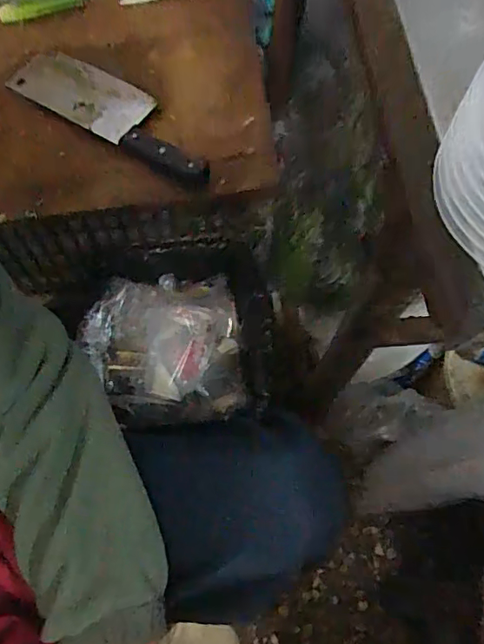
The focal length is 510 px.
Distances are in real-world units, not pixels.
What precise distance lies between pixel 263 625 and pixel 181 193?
0.68 meters

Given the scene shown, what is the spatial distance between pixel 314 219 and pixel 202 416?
14.56 inches

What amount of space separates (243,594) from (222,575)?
4.8 centimetres

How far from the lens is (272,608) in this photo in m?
0.81

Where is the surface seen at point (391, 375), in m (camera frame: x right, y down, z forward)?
(0.257, 0.094, 0.887)

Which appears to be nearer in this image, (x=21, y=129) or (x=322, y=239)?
(x=21, y=129)

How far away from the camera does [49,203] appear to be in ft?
2.03

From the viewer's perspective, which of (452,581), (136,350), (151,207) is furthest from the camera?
(452,581)

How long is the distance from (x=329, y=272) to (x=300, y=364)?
0.16m

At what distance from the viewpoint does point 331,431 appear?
31.63 inches

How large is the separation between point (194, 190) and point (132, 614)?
0.43 metres

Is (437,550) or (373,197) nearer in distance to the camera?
(373,197)

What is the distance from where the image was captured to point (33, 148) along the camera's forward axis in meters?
0.61

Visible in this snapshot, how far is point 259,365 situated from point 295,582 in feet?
1.23

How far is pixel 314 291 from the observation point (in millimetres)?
758

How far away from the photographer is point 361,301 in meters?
0.77

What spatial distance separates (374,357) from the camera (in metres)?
0.84

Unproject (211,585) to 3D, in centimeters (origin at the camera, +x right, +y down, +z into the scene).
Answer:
(-5.2, 45.3, 83.5)

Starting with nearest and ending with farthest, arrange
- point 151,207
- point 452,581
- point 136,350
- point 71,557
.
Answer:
point 71,557 < point 151,207 < point 136,350 < point 452,581

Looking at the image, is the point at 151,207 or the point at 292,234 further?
the point at 292,234

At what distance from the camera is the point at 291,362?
32.19 inches

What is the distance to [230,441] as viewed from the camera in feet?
2.84

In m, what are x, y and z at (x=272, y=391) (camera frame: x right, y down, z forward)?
(0.050, 0.115, 0.837)
